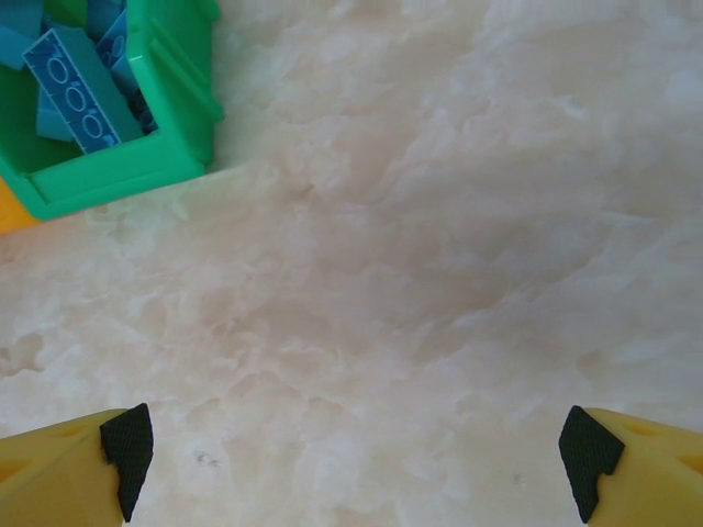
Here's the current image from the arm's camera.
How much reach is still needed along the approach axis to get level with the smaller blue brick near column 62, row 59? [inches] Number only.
7.5
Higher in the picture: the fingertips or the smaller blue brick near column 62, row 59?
the smaller blue brick near column 62, row 59
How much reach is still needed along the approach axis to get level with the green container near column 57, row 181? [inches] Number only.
7.2
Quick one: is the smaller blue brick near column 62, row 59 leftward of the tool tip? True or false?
true
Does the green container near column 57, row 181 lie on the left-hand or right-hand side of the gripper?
left
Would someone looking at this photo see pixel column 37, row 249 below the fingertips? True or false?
false
